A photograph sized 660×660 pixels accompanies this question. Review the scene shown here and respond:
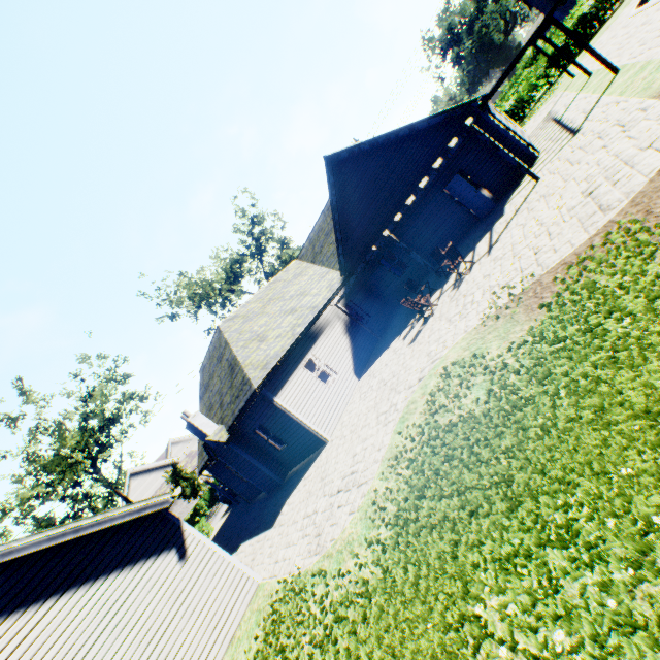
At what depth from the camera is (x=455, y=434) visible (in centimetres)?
548

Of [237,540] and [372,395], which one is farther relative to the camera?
[237,540]

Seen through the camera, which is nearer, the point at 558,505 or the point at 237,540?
the point at 558,505

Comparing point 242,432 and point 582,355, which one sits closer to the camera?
point 582,355

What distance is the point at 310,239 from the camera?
82.2 ft

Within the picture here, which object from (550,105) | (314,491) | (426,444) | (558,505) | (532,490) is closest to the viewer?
(558,505)

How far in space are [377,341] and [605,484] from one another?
1469 centimetres

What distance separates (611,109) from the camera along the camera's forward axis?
31.4ft

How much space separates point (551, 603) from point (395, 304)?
58.0 feet

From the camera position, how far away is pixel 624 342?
3.75m

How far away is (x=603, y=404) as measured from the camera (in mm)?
3471

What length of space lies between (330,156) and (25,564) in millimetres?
17613

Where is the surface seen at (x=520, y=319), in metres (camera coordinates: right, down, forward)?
(3.60, -0.20, 6.24)

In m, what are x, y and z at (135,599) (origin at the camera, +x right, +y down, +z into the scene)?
(-4.58, 6.35, 7.77)

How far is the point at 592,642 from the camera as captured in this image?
7.72ft

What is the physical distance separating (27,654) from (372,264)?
18198mm

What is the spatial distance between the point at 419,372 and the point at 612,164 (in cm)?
631

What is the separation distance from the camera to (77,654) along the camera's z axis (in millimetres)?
6906

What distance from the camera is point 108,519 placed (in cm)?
799

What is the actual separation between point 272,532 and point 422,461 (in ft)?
25.8

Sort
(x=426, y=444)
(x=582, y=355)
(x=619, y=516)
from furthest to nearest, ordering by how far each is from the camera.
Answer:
(x=426, y=444)
(x=582, y=355)
(x=619, y=516)

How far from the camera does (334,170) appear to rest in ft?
55.5

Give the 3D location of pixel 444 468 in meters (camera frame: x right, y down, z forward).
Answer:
(1.79, 2.16, 5.14)
